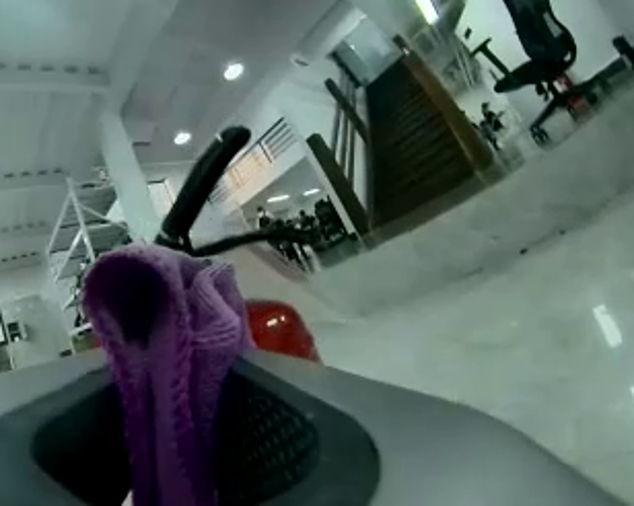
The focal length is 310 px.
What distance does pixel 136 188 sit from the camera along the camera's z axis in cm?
253.8

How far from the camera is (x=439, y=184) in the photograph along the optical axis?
10.670 ft

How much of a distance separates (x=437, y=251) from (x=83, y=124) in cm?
372.6

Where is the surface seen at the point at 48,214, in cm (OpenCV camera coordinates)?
(-470.4, -51.9, 411.7)

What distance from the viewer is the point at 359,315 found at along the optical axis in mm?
1763

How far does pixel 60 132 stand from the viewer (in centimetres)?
257.1

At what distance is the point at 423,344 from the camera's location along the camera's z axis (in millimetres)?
1076

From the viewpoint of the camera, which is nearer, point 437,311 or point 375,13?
point 437,311

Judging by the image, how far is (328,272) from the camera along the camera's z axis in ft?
5.831

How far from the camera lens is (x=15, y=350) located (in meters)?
4.283

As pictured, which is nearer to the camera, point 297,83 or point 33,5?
point 33,5

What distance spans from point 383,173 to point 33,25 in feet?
13.652

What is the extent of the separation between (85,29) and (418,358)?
312.0 centimetres

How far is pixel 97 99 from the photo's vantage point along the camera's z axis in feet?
7.825

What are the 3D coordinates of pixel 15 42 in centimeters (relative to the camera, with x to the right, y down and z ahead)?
(-224.2, -165.9, 127.2)

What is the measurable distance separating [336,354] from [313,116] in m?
3.566

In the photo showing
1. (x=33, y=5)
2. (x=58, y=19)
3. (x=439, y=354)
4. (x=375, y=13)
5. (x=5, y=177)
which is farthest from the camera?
(x=375, y=13)

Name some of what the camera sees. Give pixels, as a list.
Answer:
- cloth (163, 410)
